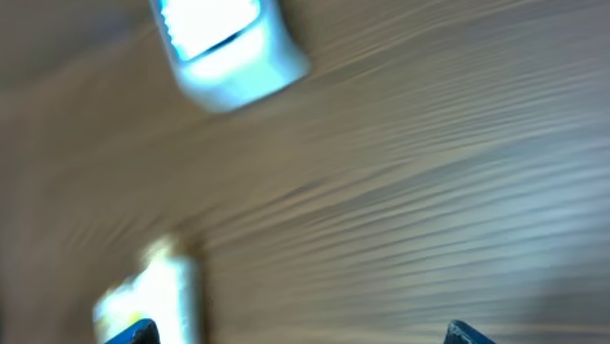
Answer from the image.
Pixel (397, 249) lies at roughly 0.313m from the camera.
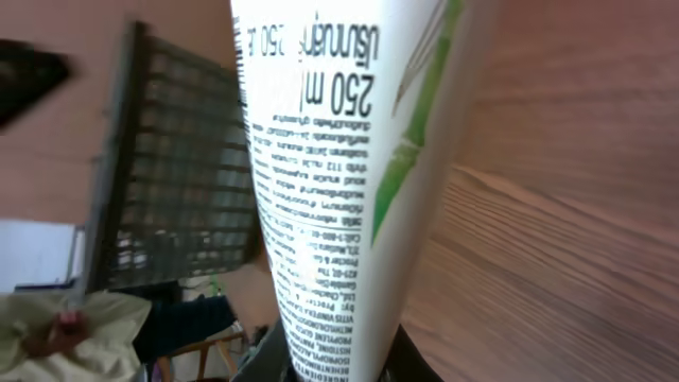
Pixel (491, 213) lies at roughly 0.313m from the camera.
